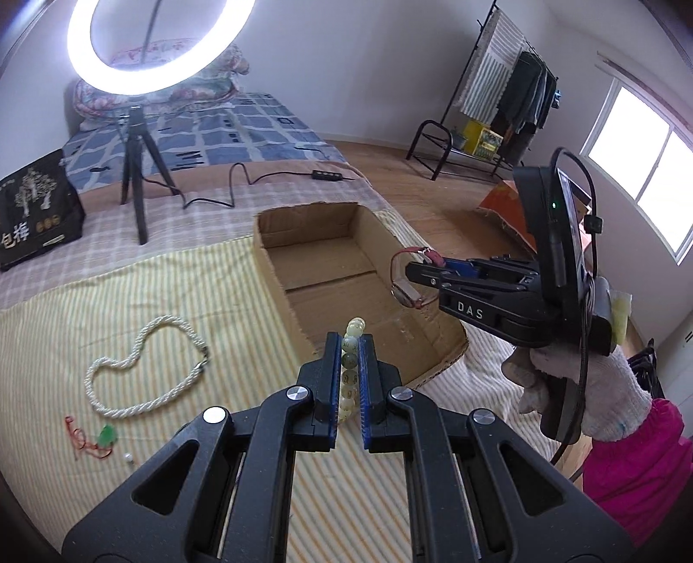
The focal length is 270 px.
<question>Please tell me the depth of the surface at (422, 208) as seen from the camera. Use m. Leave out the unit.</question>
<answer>1.36</answer>
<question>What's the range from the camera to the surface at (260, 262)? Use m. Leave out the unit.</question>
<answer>0.31</answer>
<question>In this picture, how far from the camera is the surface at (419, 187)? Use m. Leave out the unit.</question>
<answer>1.55</answer>
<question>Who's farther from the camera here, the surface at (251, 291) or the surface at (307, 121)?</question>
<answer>surface at (307, 121)</answer>
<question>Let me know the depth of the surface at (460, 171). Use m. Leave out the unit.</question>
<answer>2.14</answer>
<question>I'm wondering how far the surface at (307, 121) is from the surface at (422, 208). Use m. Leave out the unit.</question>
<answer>0.95</answer>
